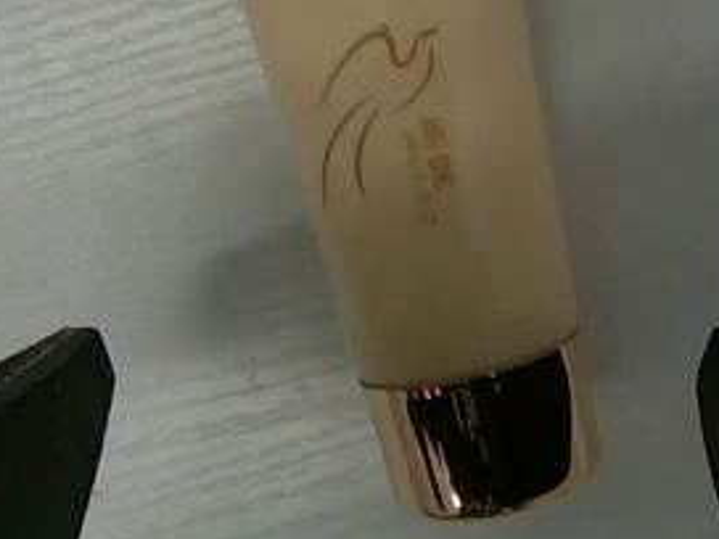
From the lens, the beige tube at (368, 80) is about 0.14 metres away.
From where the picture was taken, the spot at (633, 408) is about 0.18 metres away.
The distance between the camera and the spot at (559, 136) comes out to 0.16 metres.
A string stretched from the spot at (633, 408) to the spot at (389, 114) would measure 0.07 metres.
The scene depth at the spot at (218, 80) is 0.17 metres.
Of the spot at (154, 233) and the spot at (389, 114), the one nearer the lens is the spot at (389, 114).
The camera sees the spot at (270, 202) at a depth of 0.17 metres.
